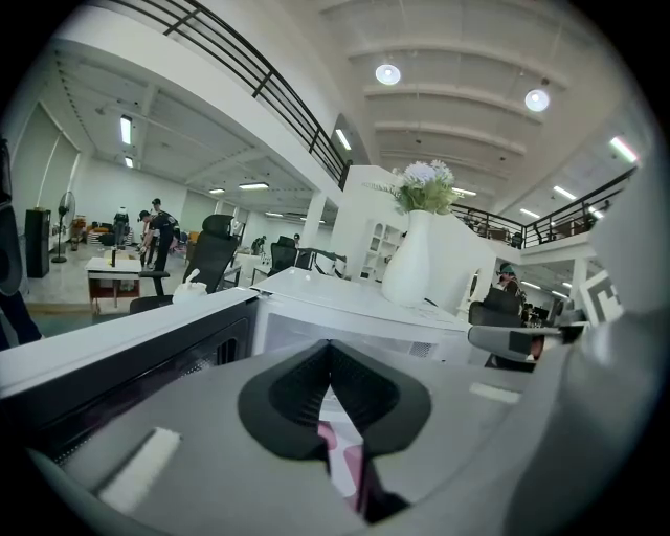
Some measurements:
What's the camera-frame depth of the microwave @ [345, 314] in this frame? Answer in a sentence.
That's 206 millimeters.
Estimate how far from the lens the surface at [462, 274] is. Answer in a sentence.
I'd say 3322 millimeters.
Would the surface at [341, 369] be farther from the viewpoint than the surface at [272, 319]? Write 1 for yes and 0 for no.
0
